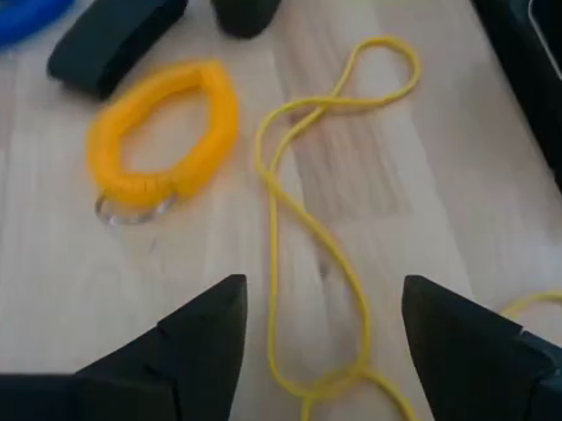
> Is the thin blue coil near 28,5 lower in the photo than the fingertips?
No.
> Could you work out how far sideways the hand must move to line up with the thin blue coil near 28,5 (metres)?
Left by 0.104 m.
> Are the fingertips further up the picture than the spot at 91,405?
Yes.
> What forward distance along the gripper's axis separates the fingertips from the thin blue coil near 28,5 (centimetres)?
7.2 cm.
